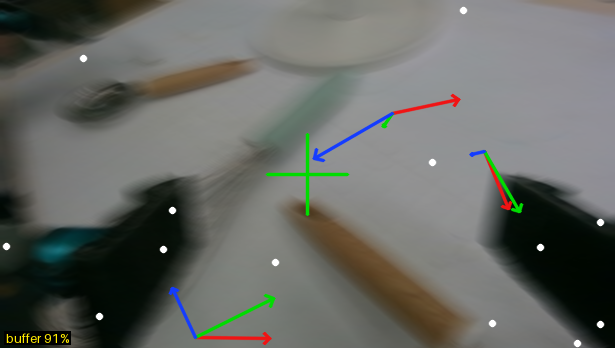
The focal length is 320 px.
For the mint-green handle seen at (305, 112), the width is 1 in.
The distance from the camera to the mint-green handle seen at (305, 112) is 10 in.
